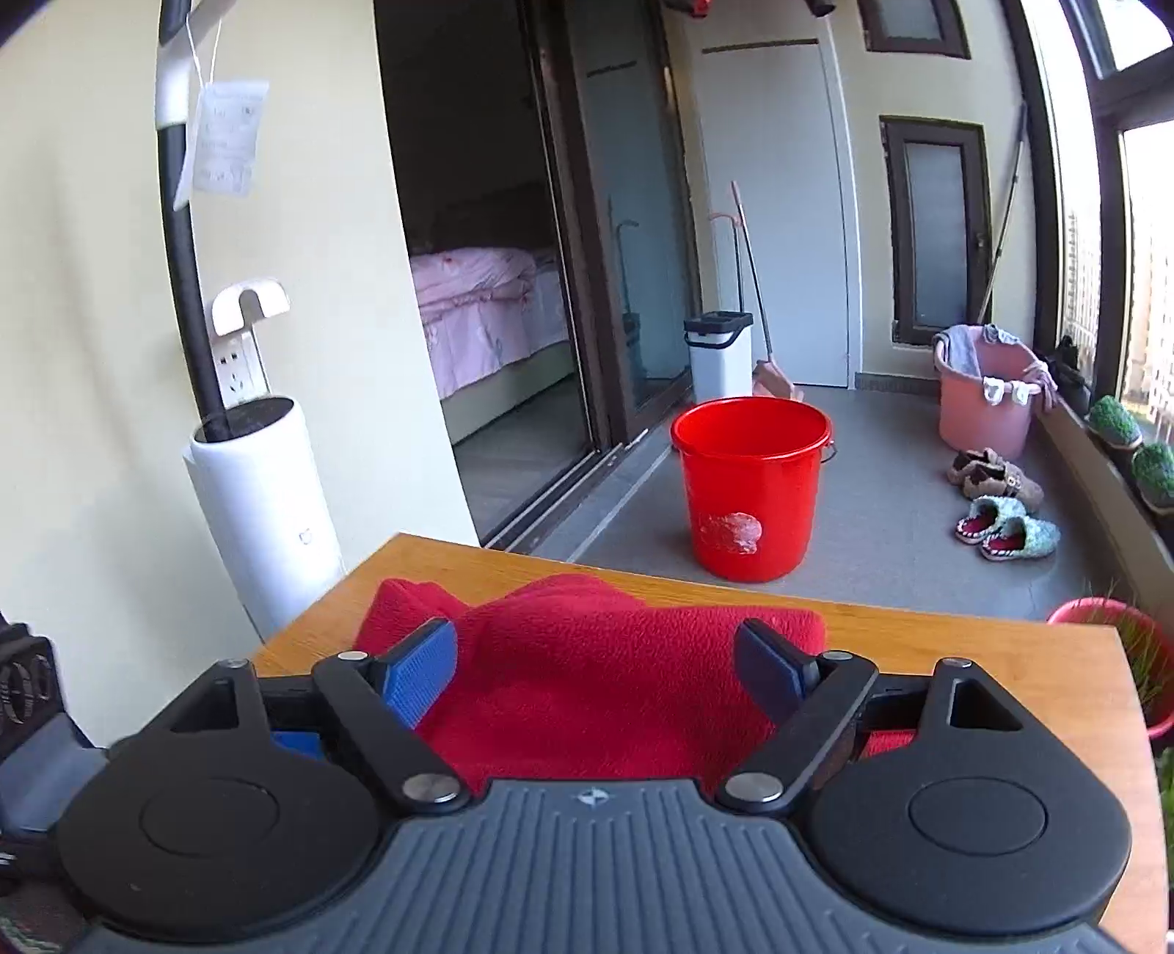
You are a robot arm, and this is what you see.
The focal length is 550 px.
camera to the red bucket distance pls
Answer in millimeters. Answer in JSON. -> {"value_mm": 1094}
camera to the white vacuum stand at [258, 488] distance pls
Answer in millimeters. Answer in JSON. -> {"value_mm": 382}
camera to the red fleece garment at [577, 680] distance pls
Answer in millimeters. Answer in JSON. -> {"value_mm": 201}
would the red bucket be more than 600 mm across
Answer in JSON. -> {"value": false}
